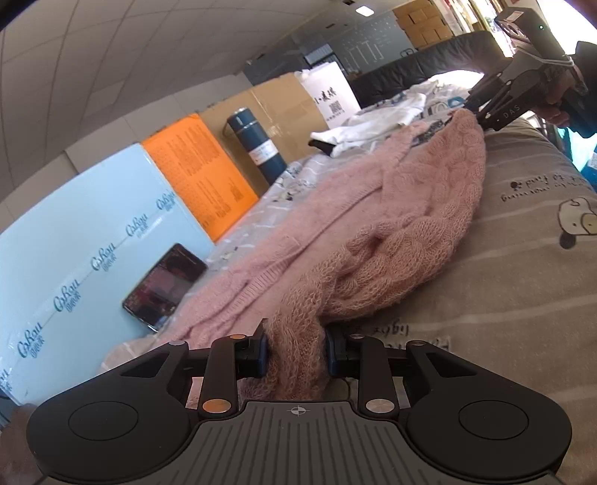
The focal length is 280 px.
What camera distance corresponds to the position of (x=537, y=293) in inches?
4.00

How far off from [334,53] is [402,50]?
1.48 m

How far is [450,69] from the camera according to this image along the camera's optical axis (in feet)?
4.29

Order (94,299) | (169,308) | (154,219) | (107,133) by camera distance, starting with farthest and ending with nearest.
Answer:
1. (107,133)
2. (154,219)
3. (169,308)
4. (94,299)

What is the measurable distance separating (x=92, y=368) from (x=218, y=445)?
0.37 m

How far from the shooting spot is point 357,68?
4.97m

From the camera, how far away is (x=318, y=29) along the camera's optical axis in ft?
14.31

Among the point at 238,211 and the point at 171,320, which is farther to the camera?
the point at 238,211

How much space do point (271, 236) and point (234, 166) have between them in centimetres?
39.3

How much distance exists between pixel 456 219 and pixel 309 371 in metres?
0.12

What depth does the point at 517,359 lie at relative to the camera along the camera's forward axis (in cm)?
8.8

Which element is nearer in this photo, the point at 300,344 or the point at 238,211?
the point at 300,344

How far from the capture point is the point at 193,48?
2.96 meters

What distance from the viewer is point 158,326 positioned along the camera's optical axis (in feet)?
1.20

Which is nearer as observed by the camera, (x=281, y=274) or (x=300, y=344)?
(x=300, y=344)

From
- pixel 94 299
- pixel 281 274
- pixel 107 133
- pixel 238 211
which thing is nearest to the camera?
pixel 281 274

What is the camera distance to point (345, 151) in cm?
56.3

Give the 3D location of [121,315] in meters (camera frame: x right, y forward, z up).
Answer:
(-0.263, 0.345, -0.088)

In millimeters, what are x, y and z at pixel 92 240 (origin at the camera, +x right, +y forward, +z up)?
(-314, 335, 24)

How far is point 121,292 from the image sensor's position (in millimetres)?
355

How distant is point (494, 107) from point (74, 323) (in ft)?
1.87

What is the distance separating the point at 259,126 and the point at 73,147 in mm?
4177

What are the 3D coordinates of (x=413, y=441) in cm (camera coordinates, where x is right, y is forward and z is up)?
(2.4, 4.6, -4.0)
